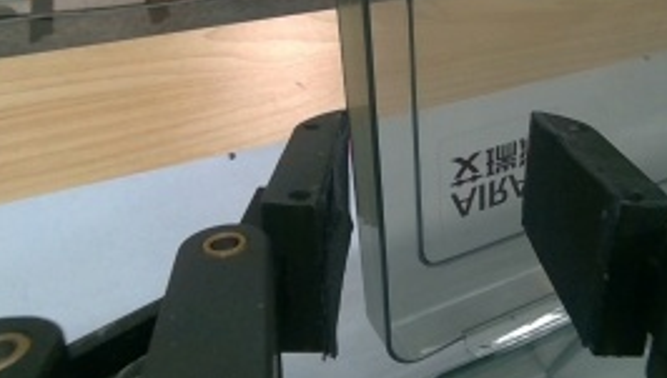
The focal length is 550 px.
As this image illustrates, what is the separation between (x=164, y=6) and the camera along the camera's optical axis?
1385 millimetres

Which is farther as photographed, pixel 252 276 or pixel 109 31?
pixel 109 31

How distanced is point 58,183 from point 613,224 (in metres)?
0.19

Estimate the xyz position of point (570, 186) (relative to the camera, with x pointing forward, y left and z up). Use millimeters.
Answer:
(86, -39, 0)

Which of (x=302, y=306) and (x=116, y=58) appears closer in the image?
(x=302, y=306)

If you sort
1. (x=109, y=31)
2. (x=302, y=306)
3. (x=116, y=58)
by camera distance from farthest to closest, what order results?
1. (x=109, y=31)
2. (x=116, y=58)
3. (x=302, y=306)

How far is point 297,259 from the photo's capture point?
3.10 inches

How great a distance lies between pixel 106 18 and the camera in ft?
4.39

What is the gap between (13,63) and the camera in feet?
0.81

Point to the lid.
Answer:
(605, 38)

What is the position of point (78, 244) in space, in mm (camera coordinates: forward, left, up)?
(169, 75, -16)

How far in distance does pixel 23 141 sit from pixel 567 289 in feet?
0.68

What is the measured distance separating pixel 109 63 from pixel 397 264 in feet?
0.61

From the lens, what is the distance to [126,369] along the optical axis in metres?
0.07

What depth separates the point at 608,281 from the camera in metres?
0.07

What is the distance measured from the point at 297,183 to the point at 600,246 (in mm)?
45

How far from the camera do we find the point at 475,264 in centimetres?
13.3

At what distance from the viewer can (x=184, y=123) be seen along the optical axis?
0.23 m
